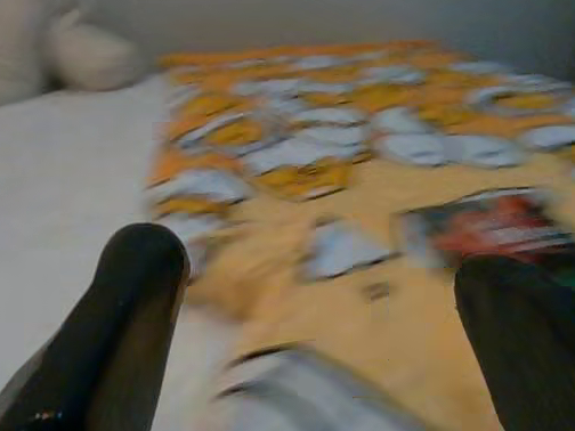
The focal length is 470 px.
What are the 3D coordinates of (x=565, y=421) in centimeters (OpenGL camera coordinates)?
(4.2, -3.1, -6.9)

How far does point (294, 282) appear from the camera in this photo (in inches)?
13.62

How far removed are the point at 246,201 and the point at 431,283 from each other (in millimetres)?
258

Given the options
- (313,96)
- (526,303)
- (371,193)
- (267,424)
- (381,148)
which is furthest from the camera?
(313,96)

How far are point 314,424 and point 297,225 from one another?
7.12 inches

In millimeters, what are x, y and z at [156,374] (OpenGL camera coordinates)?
(-25, -30, -88)

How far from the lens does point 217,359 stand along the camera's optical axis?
0.33m

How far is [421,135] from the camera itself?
0.72 metres

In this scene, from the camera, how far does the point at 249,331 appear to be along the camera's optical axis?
318 millimetres

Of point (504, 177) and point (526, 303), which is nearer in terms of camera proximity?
point (526, 303)

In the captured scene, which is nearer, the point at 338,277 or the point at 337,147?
the point at 338,277

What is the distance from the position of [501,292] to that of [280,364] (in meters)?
0.23

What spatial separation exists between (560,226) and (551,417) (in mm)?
454

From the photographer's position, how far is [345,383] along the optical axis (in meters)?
0.28

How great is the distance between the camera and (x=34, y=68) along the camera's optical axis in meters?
1.11

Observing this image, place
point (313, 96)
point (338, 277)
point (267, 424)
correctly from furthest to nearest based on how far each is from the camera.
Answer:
point (313, 96)
point (338, 277)
point (267, 424)

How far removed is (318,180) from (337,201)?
0.213ft

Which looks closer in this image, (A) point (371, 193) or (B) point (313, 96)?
(A) point (371, 193)

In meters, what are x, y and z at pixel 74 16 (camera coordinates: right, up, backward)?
(-0.499, 0.466, -1.100)

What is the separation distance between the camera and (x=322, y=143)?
2.331 feet

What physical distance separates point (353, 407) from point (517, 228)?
0.903 feet

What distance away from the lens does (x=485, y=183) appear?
0.56m

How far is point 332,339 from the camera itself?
0.30 m
